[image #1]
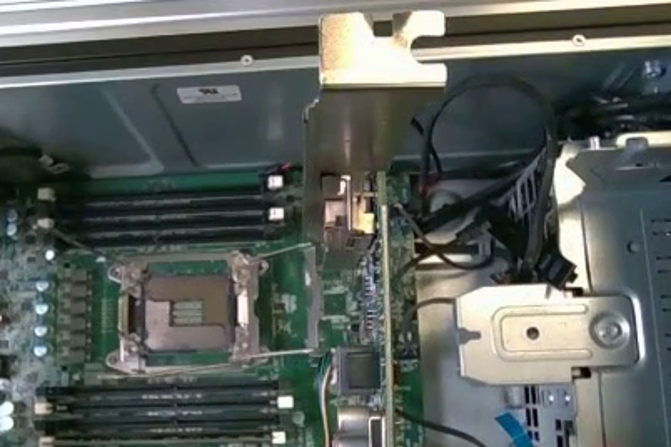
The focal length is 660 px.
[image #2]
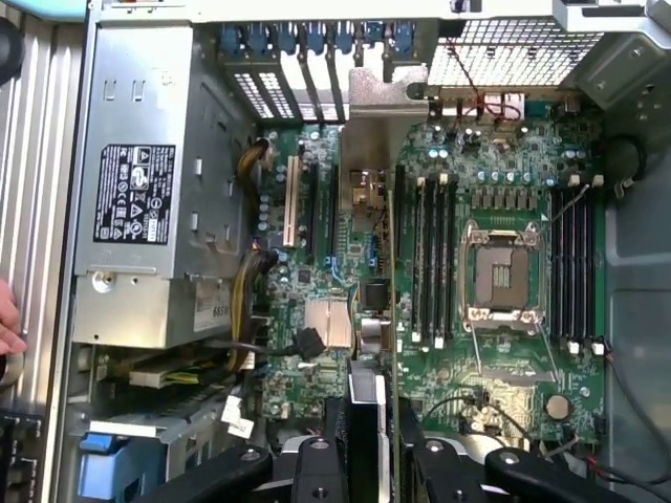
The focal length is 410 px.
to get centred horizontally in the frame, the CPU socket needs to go left.
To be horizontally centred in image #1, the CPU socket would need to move right.
